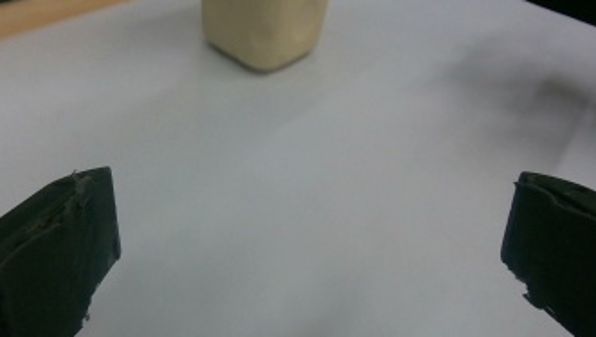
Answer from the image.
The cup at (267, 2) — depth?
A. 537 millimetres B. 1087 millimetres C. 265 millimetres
C. 265 millimetres
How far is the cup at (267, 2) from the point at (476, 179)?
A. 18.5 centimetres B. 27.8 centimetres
A. 18.5 centimetres
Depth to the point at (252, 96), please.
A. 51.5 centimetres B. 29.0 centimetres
B. 29.0 centimetres
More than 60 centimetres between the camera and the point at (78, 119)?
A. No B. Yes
A. No
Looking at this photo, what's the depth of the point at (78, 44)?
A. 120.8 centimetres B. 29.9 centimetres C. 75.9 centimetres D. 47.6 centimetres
B. 29.9 centimetres
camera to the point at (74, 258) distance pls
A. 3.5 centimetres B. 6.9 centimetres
B. 6.9 centimetres
